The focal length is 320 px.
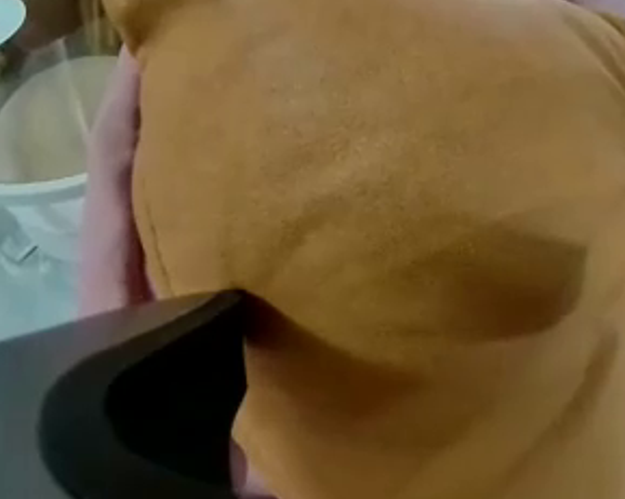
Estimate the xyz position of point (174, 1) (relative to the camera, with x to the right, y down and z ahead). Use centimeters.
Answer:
(-5.4, -7.6, 9.5)

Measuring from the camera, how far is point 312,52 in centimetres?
9.1

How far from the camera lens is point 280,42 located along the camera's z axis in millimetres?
91

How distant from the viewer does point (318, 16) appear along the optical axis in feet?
0.291

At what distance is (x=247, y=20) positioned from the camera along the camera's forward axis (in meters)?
0.091

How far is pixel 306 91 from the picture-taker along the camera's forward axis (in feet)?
0.304

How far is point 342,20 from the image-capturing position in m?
0.088

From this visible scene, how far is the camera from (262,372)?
0.137 meters

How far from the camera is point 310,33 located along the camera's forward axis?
90 mm

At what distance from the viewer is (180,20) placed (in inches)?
3.78
